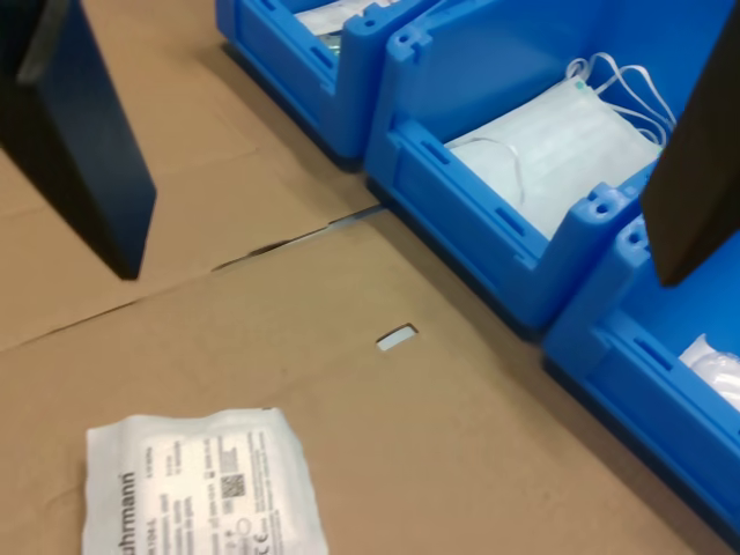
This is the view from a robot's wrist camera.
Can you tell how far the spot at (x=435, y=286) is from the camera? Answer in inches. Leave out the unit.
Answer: 16.4
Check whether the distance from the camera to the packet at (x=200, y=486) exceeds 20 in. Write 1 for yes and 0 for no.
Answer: 0
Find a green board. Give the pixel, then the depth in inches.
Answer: No green board in this image.
